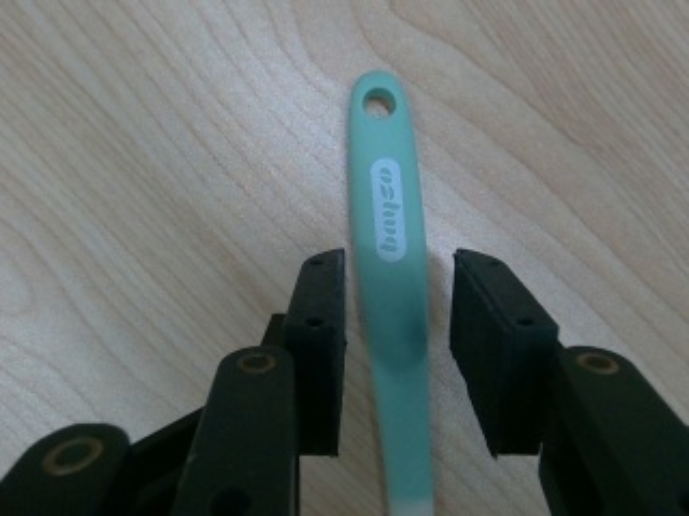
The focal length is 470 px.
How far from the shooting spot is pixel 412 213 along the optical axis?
113 millimetres

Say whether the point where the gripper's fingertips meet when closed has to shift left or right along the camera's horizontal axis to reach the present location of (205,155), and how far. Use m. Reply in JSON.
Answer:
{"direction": "left", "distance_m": 0.047}

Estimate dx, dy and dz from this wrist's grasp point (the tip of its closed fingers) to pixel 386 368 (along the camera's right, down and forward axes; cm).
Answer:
(-0.2, 1.9, 0.4)

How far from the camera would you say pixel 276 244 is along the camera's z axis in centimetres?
11.8

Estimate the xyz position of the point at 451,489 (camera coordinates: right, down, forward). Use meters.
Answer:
(0.027, 0.060, 0.118)

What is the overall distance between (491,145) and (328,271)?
61mm

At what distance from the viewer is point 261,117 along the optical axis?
11.8 centimetres

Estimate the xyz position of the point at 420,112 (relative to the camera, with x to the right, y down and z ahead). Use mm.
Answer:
(20, -37, 120)

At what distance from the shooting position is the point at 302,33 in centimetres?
11.9

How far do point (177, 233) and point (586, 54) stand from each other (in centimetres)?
11.6

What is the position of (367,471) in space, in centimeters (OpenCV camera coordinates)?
(0.6, 5.5, 11.8)

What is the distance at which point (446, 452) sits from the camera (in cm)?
11.9

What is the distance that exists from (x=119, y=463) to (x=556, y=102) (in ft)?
0.41

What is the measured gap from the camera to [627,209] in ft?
0.40

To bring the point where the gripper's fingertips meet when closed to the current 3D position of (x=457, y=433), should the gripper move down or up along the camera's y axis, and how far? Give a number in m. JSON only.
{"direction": "down", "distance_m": 0.037}

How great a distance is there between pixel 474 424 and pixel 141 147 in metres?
0.11

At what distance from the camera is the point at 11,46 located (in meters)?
0.12

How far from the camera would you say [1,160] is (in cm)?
11.6

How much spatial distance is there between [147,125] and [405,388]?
0.09m

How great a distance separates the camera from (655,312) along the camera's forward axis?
0.12 metres

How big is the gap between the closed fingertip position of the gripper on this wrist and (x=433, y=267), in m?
0.01

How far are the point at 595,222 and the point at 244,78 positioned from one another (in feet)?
0.32
